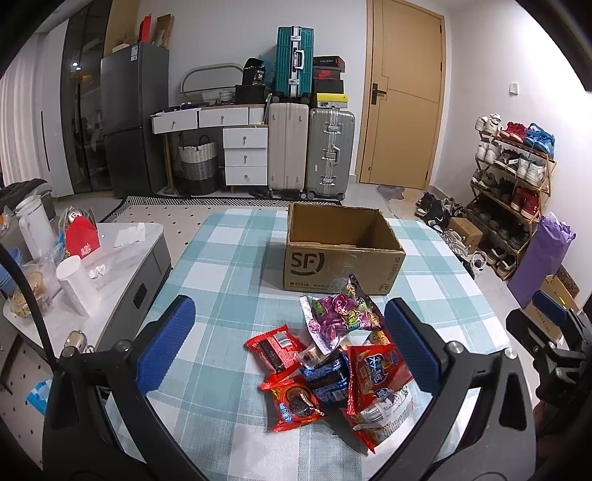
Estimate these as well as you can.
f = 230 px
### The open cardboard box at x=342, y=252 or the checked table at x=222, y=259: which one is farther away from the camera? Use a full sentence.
Comparing how far the open cardboard box at x=342, y=252 and the checked table at x=222, y=259 are from the camera, the farther is the checked table.

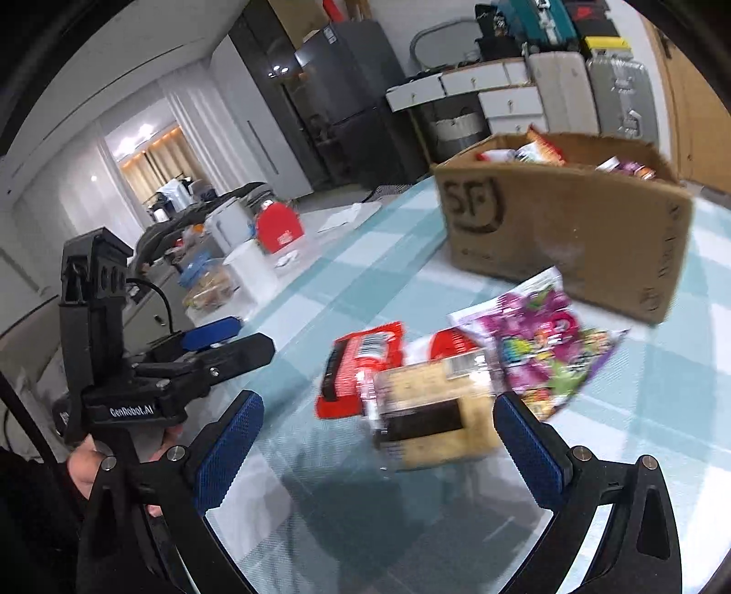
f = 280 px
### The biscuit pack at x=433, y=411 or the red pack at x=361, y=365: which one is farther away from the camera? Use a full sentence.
Comparing how far the biscuit pack at x=433, y=411 and the red pack at x=361, y=365 are from the camera, the farther is the red pack.

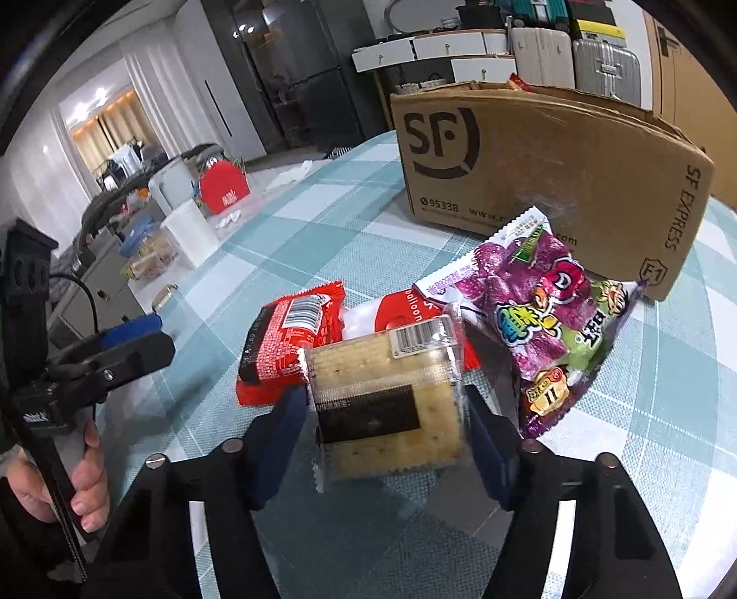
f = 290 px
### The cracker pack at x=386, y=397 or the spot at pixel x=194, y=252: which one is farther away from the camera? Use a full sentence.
Comparing how far the cracker pack at x=386, y=397 and the spot at pixel x=194, y=252 are from the camera, the farther is the spot at pixel x=194, y=252.

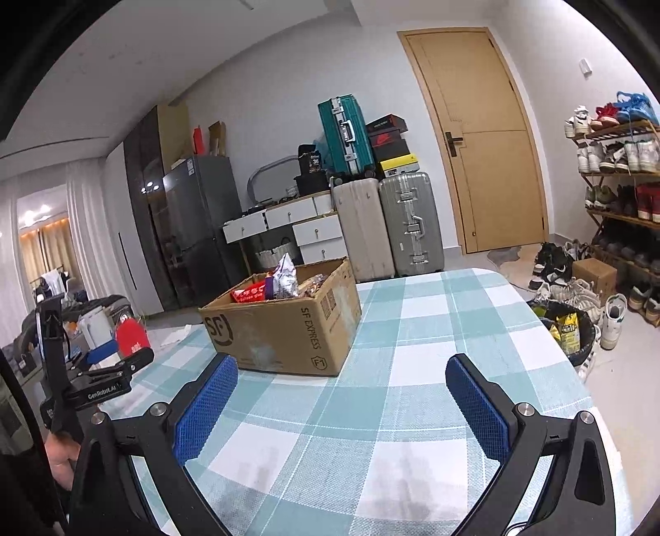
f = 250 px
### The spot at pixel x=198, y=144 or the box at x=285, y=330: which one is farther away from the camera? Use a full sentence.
Comparing how far the spot at pixel x=198, y=144 and the box at x=285, y=330 are from the camera, the farther is the spot at pixel x=198, y=144.

